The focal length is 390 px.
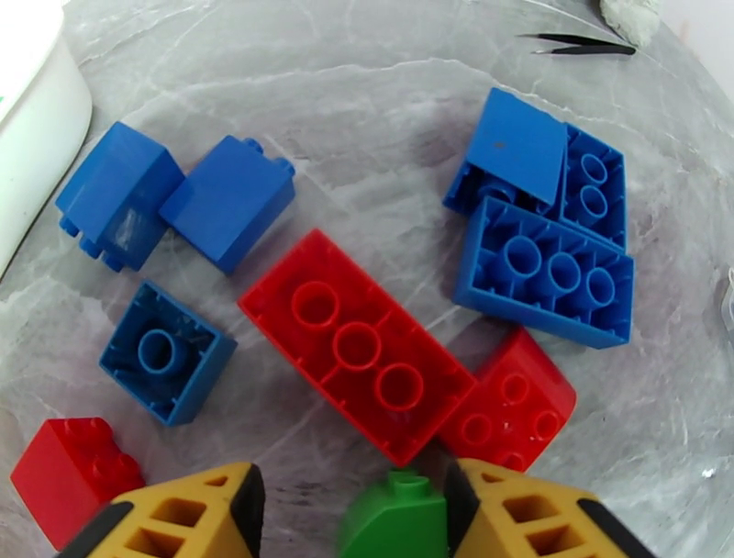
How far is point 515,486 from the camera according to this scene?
0.230 feet

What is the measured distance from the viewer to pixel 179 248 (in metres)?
0.130

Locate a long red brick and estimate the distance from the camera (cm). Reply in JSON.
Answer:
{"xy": [358, 344], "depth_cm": 10.5}

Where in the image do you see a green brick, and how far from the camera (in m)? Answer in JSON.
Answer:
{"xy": [399, 517], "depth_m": 0.083}

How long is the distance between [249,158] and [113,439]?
113mm

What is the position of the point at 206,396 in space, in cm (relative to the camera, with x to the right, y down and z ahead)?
(-4.7, 3.5, 11.2)

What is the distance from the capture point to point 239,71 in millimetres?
153

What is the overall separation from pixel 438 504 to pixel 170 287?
0.111 m

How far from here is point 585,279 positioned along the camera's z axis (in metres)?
0.109

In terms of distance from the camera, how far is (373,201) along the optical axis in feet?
0.450

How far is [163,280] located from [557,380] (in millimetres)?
139

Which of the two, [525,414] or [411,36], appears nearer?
[525,414]

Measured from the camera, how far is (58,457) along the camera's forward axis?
8.0 centimetres

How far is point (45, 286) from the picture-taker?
12.4cm

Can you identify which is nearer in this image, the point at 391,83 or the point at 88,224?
the point at 88,224

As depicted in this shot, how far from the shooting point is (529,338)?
0.371 feet

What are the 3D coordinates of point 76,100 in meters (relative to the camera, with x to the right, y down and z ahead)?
(-0.127, -0.085, 0.120)

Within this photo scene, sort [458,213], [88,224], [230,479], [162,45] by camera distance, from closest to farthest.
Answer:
1. [230,479]
2. [88,224]
3. [458,213]
4. [162,45]

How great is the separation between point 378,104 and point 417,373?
11.1cm
